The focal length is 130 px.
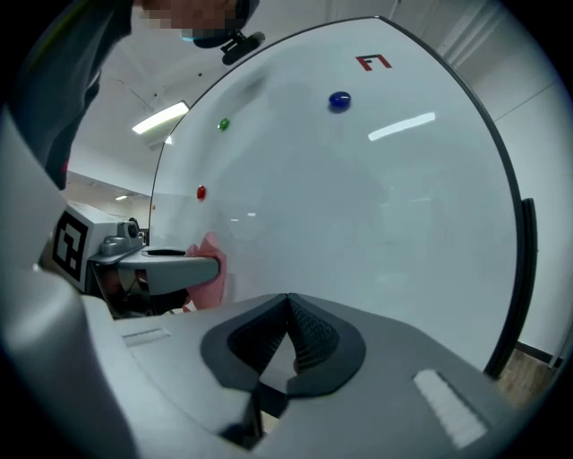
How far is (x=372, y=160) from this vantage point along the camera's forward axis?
13.8 centimetres

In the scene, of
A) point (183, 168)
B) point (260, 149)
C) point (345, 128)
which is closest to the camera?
point (345, 128)

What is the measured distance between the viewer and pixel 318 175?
0.17 meters

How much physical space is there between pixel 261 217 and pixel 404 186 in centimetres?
19.4

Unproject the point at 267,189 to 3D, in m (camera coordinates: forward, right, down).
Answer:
(0.204, -0.031, -0.059)

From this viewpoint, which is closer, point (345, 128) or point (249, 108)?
point (345, 128)

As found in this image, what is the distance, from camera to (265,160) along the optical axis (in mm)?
209

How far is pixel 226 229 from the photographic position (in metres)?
0.24

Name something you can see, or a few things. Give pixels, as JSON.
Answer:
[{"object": "cloth", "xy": [209, 292]}]

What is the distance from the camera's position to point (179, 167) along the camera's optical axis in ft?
1.31

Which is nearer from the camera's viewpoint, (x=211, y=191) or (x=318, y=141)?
(x=318, y=141)

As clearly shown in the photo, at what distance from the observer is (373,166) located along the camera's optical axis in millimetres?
137

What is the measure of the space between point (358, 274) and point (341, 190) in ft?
0.33

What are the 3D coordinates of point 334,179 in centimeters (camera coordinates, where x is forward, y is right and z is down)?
(15.9, 5.9, -6.0)

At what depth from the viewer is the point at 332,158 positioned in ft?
0.53

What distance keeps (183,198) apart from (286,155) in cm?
35.2

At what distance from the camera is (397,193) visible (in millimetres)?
125

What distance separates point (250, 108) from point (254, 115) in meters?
0.04
